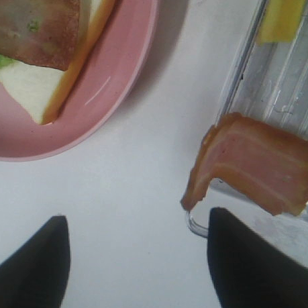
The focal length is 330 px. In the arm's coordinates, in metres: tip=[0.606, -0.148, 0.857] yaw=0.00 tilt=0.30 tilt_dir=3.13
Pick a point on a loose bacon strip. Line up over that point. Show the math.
Loose bacon strip: pixel (253, 171)
Going straight down, the gripper lands at: (179, 139)
Offset right in the picture ≈ 0.047 m
Offset up in the picture ≈ -0.008 m
Picture right, in the arm's axes = (cos(yaw), sin(yaw)) = (cos(0.00), sin(0.00)) = (1.000, 0.000)
Picture up, in the arm's axes = (-sin(yaw), cos(yaw)) = (0.000, 1.000)
Move = offset right × picture right + offset up × picture up = 0.047 × (1.000, 0.000) + (-0.008) × (0.000, 1.000) = (0.047, -0.008) m
Goal = tip + move = (0.606, -0.148) + (0.047, -0.008) = (0.653, -0.156) m
Distance to move = √(0.047² + (-0.008)²) = 0.048 m
Lined up before the move (within 0.02 m)? 0.048 ≥ 0.02, so no
